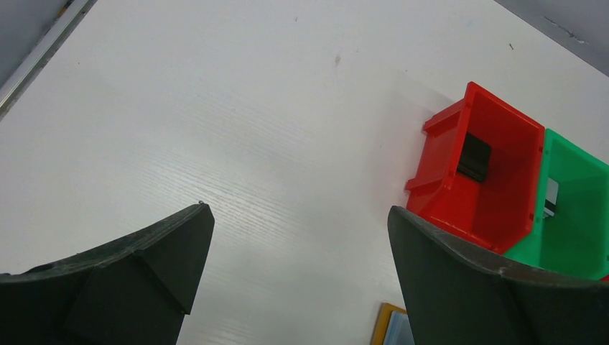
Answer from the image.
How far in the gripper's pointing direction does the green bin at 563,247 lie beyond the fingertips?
Estimated 11 cm.
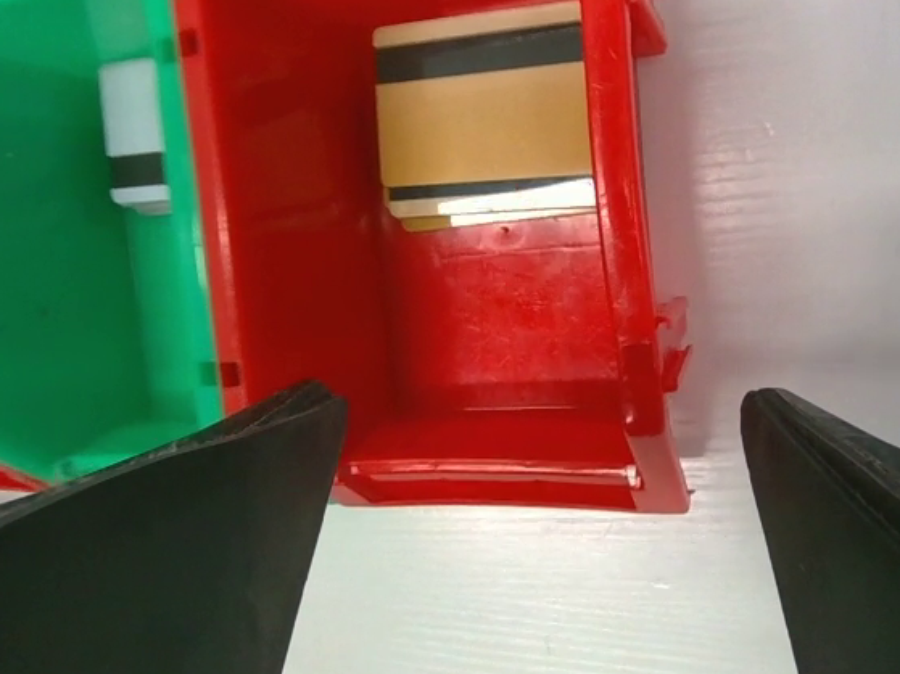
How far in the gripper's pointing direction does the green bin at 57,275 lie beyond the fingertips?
Estimated 10 cm.
